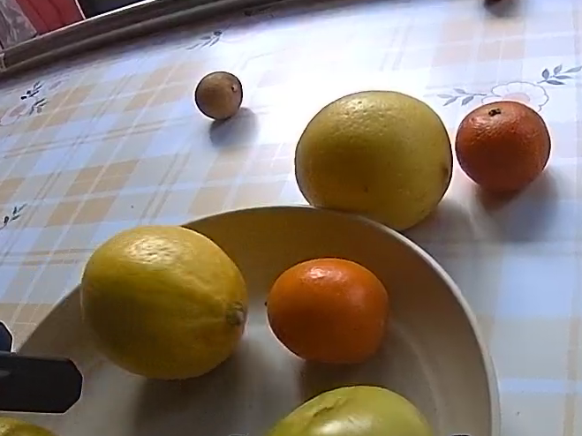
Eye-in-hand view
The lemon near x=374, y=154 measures 0.057 m across.
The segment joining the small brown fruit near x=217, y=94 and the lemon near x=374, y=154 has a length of 0.156 m.
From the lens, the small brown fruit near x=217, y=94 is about 0.346 m away.
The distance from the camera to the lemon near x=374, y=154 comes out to 0.227 m.
